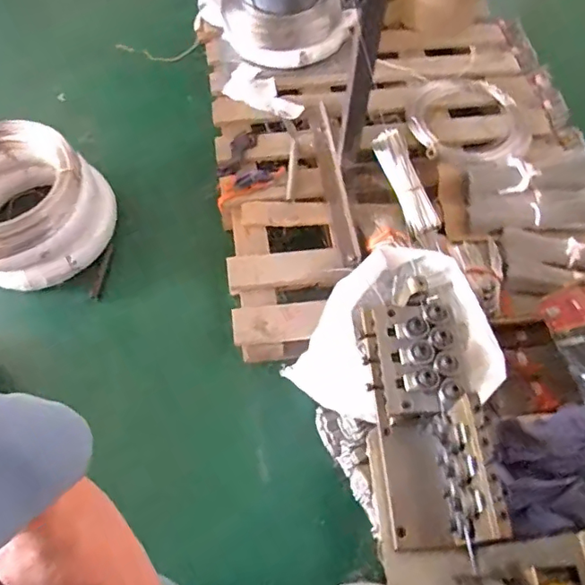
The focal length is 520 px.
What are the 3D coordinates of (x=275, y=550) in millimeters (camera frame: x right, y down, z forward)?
(-41, 615, 1233)

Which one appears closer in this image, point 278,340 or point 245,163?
point 278,340

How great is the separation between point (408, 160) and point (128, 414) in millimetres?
1115

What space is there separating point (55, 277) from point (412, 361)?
1.12m

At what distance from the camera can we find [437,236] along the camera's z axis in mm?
1389

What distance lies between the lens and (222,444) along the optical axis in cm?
144.2

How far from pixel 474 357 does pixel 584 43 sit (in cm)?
148.4

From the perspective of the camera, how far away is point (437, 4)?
5.729 feet

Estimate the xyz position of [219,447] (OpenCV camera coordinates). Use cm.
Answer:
(-20.2, 43.1, 144.0)

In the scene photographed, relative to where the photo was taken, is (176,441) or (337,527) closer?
(337,527)

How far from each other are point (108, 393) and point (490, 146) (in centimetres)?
137.9

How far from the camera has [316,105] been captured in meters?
1.56

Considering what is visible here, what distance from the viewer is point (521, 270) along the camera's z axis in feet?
4.40

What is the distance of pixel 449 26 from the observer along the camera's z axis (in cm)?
178.6

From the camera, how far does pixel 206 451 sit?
1.45m

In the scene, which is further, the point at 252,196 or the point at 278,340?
the point at 252,196

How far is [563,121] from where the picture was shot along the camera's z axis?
1645 millimetres

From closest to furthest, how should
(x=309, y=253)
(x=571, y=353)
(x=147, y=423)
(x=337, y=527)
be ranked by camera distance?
(x=571, y=353) → (x=337, y=527) → (x=309, y=253) → (x=147, y=423)

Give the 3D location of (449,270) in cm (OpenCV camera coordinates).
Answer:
(32.6, -4.7, 108.1)

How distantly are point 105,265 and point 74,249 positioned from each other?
0.15m

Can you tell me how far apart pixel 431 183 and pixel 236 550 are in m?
1.09

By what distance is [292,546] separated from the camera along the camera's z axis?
1225mm

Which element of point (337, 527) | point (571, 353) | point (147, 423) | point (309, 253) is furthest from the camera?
point (147, 423)
